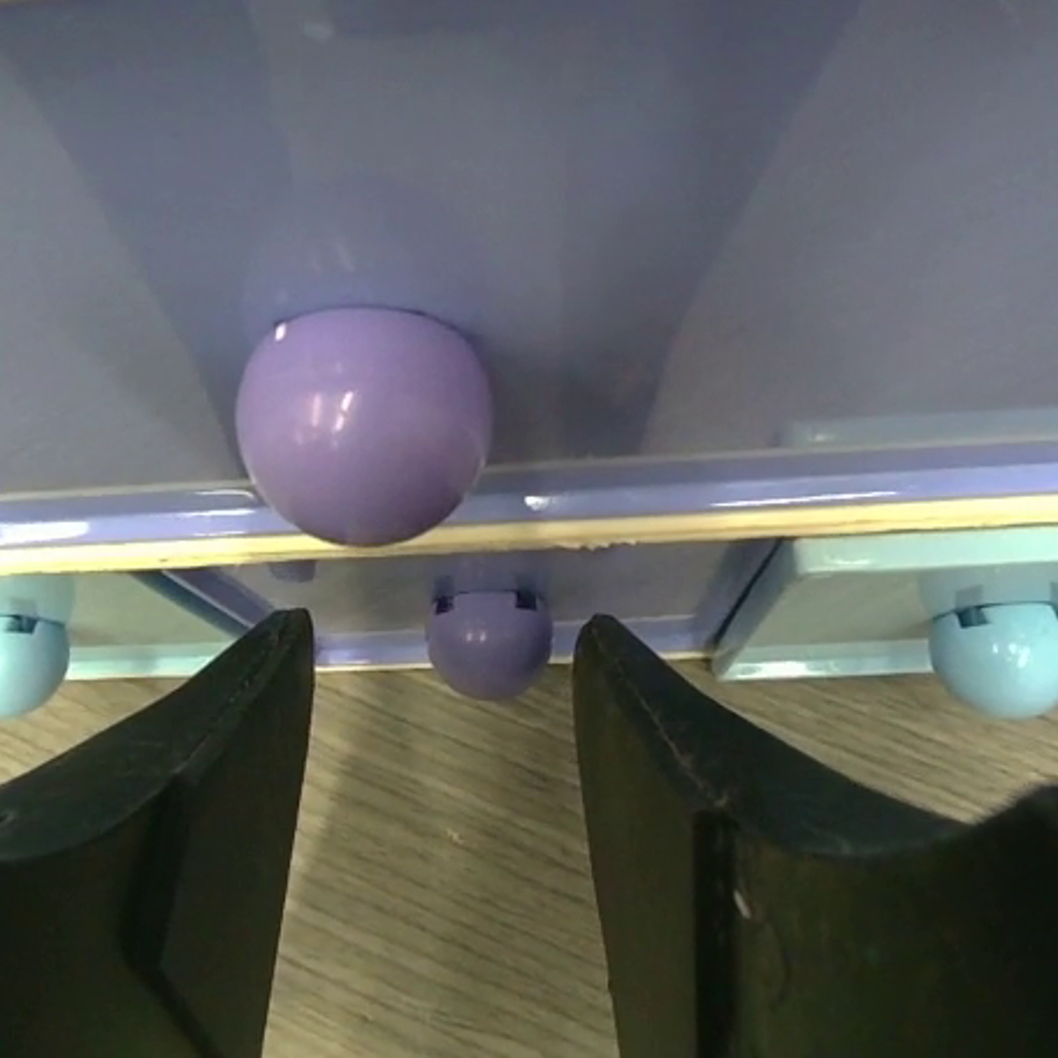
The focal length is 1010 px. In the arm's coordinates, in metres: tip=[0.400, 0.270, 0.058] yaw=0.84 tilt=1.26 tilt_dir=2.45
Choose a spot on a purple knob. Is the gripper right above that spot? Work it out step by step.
Purple knob: pixel (363, 395)
Where the gripper would land: (436, 635)
Error right in the image ≈ 0.005 m, ignoring height (the point only appears left of the landing spot because of the viewpoint)
Error up in the image ≈ -0.002 m
Image right, in the arm's axes = (cos(yaw), sin(yaw)) = (cos(0.84), sin(0.84)) = (0.667, 0.745)
Image up, in the arm's axes = (-sin(yaw), cos(yaw)) = (-0.745, 0.667)
Move = error right × image right + error up × image up = 0.005 × (0.667, 0.745) + (-0.002) × (-0.745, 0.667) = (0.005, 0.002) m
Target = tip + move = (0.400, 0.270) + (0.005, 0.002) = (0.405, 0.272) m
Distance to move = √(0.005² + 0.002²) = 0.005 m
Lined up (within 0.02 m)? 0.005 < 0.02, so yes
